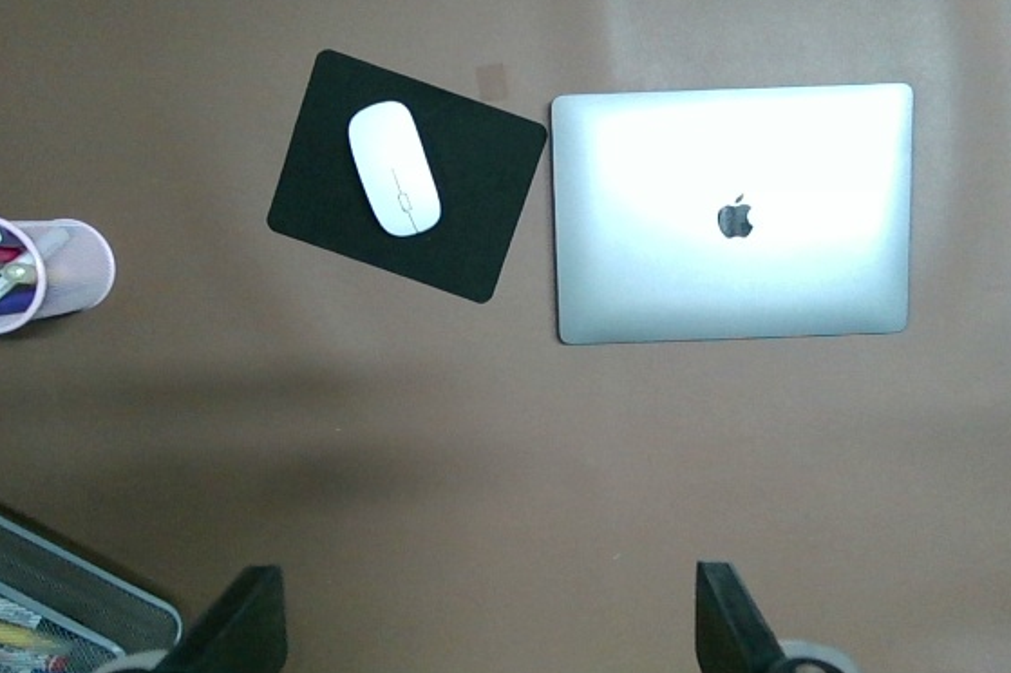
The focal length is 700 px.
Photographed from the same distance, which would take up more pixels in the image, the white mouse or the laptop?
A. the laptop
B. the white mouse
A
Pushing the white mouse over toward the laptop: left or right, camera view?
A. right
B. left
A
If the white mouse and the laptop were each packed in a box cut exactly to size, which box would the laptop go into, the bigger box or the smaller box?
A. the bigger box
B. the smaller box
A
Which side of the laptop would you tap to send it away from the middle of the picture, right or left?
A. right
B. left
B
